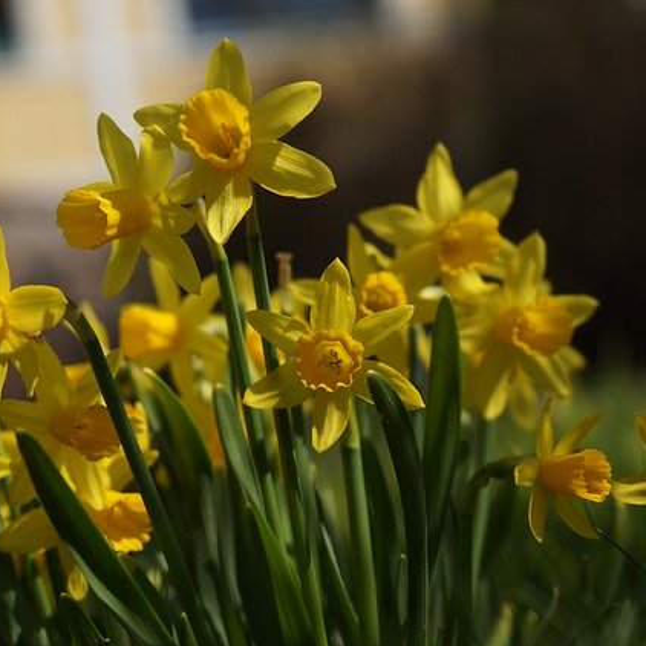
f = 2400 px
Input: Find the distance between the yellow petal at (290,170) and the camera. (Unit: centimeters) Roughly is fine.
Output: 67 cm
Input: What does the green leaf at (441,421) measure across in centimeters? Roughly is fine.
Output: 1 cm
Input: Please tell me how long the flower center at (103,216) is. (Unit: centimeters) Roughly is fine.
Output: 3 cm
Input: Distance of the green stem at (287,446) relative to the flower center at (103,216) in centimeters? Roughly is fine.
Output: 8 cm
